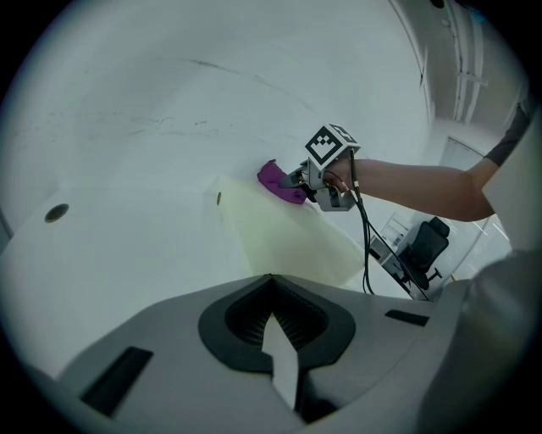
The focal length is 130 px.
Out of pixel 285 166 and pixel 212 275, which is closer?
pixel 212 275

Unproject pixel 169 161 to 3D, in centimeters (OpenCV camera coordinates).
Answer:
(-23.7, -12.7, 23.8)

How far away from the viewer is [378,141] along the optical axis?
497mm

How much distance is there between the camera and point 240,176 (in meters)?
0.339

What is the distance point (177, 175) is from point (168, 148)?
0.224 ft

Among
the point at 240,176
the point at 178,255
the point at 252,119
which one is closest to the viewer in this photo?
the point at 178,255

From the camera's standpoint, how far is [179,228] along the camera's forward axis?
0.675 ft

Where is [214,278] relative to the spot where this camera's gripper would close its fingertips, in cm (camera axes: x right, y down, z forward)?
(-8.9, 3.6, 5.4)

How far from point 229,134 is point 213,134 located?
0.038 m

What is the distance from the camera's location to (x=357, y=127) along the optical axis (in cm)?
39.8

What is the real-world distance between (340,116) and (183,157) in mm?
499

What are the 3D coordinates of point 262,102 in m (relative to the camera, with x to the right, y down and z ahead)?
(-0.023, -0.273, 0.247)

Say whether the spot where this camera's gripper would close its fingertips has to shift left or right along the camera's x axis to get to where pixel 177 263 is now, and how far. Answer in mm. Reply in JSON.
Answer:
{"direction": "left", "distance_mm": 145}

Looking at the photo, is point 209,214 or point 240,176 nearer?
point 209,214

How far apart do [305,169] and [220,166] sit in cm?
20.7

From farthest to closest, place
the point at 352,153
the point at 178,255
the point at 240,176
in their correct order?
the point at 240,176, the point at 352,153, the point at 178,255

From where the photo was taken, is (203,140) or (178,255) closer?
(178,255)

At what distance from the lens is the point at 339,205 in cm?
23.8

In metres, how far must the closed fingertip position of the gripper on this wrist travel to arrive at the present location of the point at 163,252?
0.180

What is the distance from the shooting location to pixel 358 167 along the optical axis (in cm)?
20.3

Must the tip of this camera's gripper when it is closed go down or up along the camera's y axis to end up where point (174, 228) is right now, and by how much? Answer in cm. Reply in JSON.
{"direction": "up", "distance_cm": 3.0}

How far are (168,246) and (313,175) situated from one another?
27.9cm

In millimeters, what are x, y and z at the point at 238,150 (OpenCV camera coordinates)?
(-84, -165, 297)

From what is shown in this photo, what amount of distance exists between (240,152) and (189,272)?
28.7cm

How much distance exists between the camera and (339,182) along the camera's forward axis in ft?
0.731

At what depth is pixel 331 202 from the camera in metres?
0.239

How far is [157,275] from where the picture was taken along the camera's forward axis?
12.8 cm
